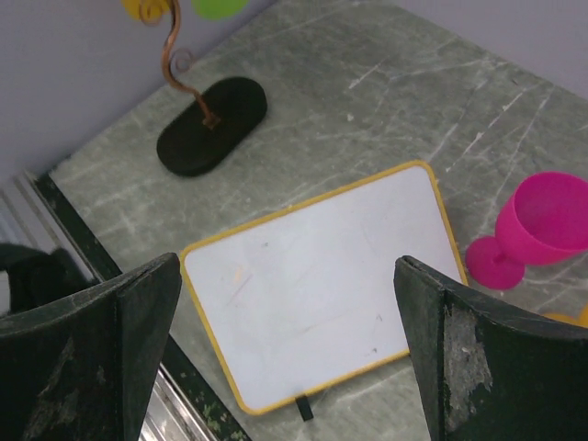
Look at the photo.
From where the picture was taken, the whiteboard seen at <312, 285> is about 40 cm away.
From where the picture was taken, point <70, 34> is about 56 cm away.
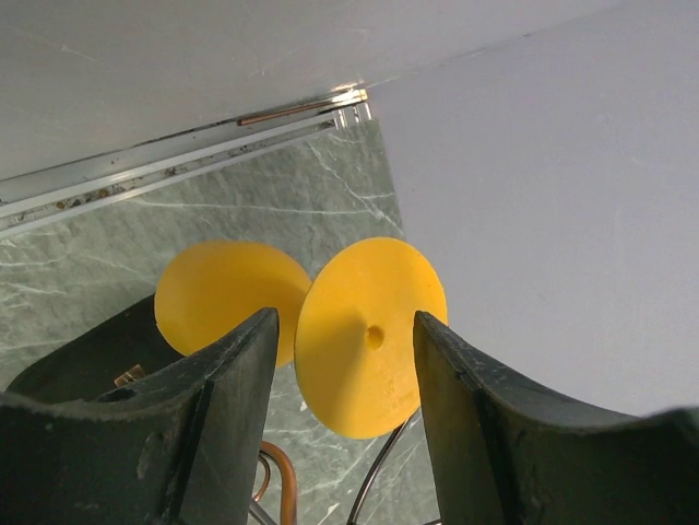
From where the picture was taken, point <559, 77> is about 43 cm away.
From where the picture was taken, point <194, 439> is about 8 cm away.
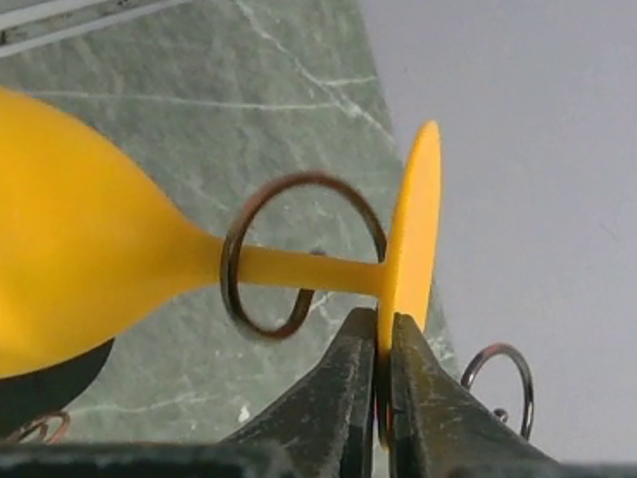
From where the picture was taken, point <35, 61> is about 45 cm away.
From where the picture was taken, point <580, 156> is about 54 cm away.
